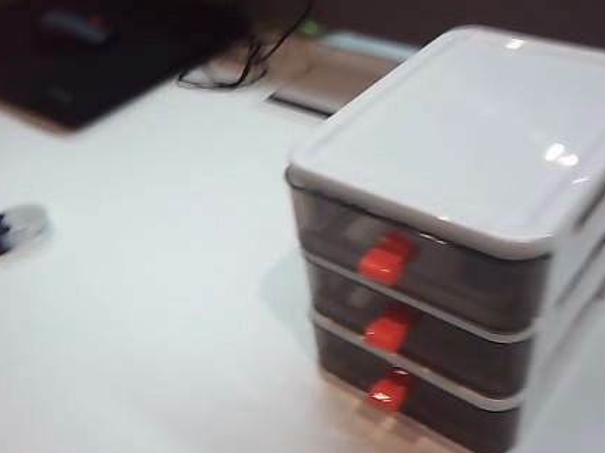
| the spot at pixel (329, 320) vs the spot at pixel (260, 253) nearer camera | The spot at pixel (329, 320) |
| depth of the spot at pixel (383, 303) | 31.6 cm |
| depth diff the spot at pixel (349, 346) - the spot at pixel (476, 300) | 8.8 cm |
| depth of the spot at pixel (230, 55) | 80.6 cm |
| camera range to the spot at pixel (465, 46) | 38.6 cm |
